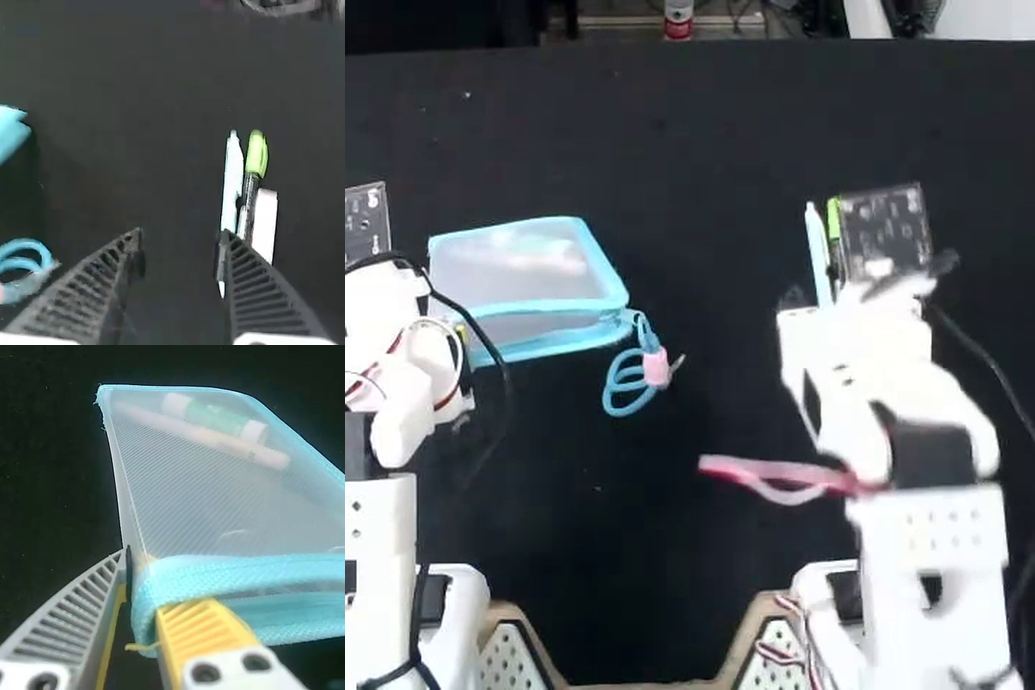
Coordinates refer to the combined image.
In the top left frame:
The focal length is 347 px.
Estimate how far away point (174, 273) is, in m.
0.261
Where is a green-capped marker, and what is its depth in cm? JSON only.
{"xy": [253, 165], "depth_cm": 28.9}
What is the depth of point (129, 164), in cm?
29.8
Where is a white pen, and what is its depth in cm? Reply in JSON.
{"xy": [229, 180], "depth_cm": 28.9}
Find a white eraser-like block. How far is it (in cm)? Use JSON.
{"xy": [264, 223], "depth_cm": 27.1}
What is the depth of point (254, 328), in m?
0.083
